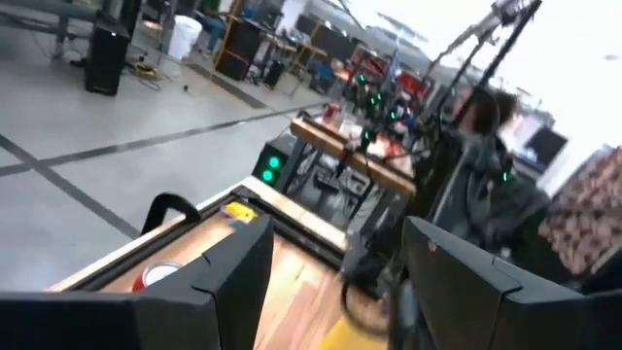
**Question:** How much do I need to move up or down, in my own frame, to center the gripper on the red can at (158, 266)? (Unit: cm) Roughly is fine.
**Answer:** Shift 17 cm down to line up.

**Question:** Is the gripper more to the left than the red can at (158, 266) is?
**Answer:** No

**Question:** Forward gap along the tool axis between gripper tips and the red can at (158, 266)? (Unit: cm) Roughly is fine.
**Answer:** 21 cm forward.

